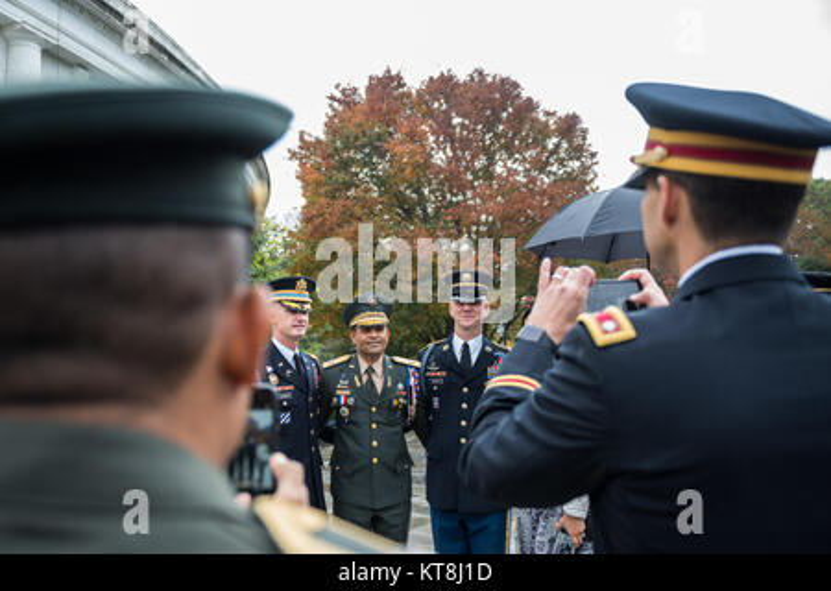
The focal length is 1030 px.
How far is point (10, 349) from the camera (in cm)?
102.5
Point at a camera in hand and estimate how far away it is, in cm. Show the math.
Pixel: (259, 442)
Edge pixels: (248, 492), (272, 386)
Span in pixels = √((272 - 248)² + (492 - 386)²) = 109 px
True span ≈ 12.5 cm
Distance = focal length × true span / span in pixels = 1030 × 12.5 / 109 = 118.1 cm
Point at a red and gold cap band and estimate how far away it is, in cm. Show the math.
Pixel: (726, 157)
Edge pixels: (634, 156), (813, 167)
Span in pixels = √((813 - 634)² + (167 - 156)²) = 179 px
True span ≈ 21.8 cm
Distance = focal length × true span / span in pixels = 1030 × 21.8 / 179 = 125.4 cm
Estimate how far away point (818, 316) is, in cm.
123.8
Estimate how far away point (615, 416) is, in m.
1.225
